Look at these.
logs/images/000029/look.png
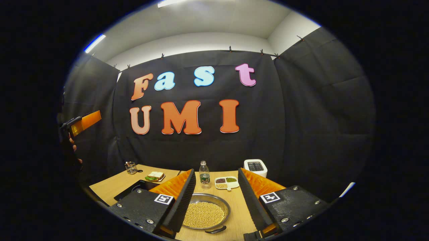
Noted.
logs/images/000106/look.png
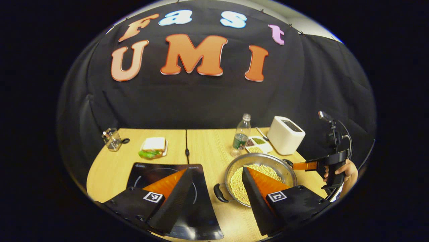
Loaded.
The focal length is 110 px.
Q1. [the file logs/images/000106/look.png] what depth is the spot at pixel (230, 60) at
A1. 47.6 centimeters

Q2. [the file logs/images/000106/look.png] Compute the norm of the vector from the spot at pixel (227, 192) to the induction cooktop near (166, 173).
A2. 22.5 centimeters

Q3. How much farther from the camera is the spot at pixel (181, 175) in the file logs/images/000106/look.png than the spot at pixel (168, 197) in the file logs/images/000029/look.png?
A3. 6.1 centimeters

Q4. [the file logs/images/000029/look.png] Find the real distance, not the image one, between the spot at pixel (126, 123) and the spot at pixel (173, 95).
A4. 56.6 centimeters

